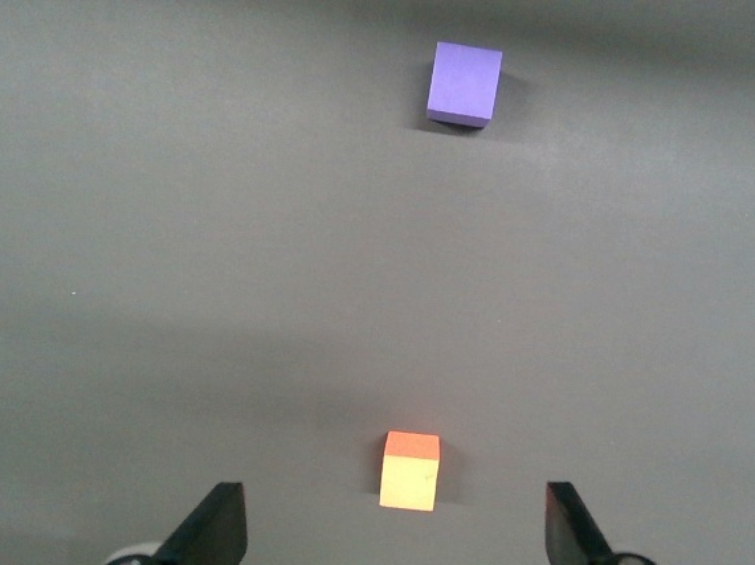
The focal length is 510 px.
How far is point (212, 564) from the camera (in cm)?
13.0
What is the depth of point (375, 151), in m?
0.542
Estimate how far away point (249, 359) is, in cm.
59.5
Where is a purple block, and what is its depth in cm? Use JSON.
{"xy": [464, 80], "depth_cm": 47.0}
